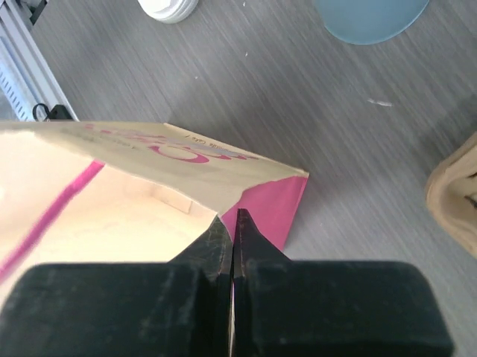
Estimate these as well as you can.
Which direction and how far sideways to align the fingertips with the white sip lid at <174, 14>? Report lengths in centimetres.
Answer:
7.8 cm to the left
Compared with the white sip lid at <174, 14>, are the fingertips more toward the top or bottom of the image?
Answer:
Bottom
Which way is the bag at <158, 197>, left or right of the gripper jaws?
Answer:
Left
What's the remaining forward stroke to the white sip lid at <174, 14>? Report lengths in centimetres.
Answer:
Roughly 30.1 cm
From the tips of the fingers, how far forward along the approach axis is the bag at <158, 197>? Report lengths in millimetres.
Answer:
Roughly 148 mm
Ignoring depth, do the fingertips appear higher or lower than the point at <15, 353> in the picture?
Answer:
Higher
